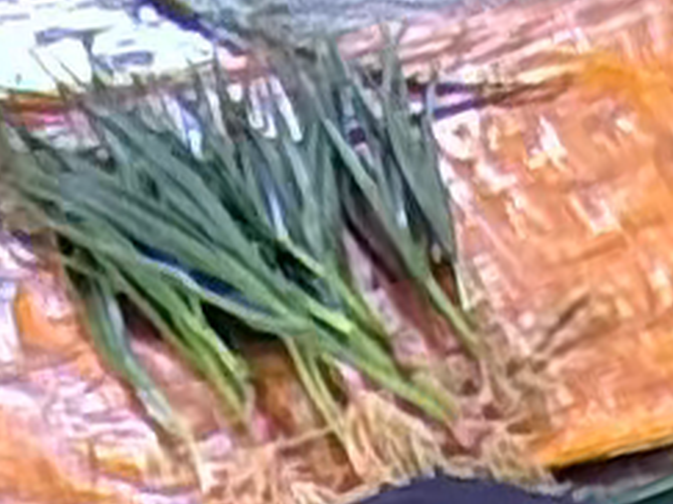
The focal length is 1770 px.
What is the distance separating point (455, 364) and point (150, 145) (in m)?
0.315

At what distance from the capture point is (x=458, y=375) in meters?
0.998

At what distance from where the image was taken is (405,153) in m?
1.242

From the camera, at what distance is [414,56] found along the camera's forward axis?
1.330 meters

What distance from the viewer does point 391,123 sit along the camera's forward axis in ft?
4.163

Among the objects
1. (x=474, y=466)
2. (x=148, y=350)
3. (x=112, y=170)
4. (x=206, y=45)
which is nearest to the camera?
(x=474, y=466)

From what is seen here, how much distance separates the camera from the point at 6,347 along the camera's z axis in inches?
41.80

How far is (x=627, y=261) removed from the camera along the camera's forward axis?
3.673 feet

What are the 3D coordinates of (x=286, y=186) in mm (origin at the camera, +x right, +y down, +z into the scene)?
(-33, -43, 1162)

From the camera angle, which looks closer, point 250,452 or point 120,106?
point 250,452

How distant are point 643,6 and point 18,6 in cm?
48.8

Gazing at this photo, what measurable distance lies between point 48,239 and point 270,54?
0.918 ft

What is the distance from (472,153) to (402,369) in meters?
0.290

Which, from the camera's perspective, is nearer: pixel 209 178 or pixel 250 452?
pixel 250 452

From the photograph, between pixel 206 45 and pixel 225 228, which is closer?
pixel 225 228

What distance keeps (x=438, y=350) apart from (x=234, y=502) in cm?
16.2

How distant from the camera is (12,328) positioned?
107.6cm

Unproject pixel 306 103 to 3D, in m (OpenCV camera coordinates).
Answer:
(-0.022, -0.108, 1.286)

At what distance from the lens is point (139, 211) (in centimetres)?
111.3

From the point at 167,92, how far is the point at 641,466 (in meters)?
0.499

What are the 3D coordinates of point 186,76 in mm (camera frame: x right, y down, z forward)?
(-111, -131, 1319)

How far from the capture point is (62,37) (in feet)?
4.386

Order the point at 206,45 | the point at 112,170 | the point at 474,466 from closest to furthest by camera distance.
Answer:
the point at 474,466 < the point at 112,170 < the point at 206,45
